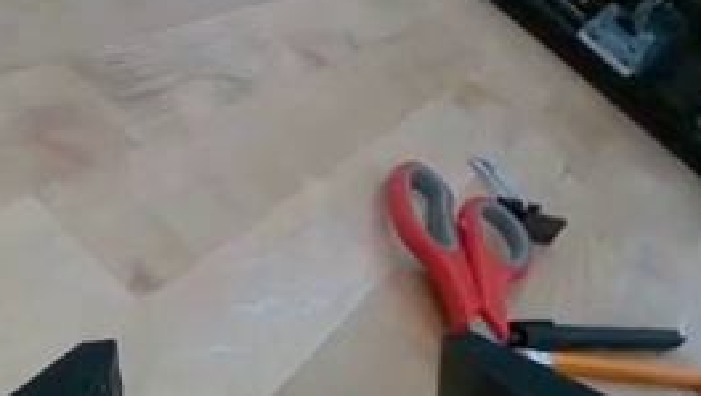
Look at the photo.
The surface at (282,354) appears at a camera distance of 0.265 metres.
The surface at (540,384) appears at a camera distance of 0.091 metres.
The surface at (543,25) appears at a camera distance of 0.705 metres.
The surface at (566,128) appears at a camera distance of 0.589 metres.
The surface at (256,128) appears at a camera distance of 0.352 metres.
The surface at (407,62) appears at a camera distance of 0.503 metres.
